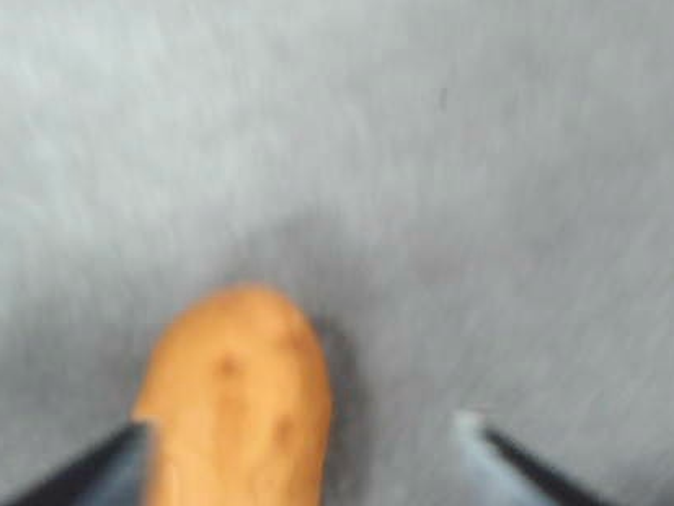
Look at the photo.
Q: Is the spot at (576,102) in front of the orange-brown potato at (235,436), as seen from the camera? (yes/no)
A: No.
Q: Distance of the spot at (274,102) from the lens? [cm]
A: About 31cm.
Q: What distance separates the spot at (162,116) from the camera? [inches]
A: About 12in.
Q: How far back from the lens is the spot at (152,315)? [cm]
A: About 28cm.
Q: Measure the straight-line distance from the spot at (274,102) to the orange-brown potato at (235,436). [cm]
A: About 16cm.
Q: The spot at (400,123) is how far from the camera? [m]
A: About 0.30m.
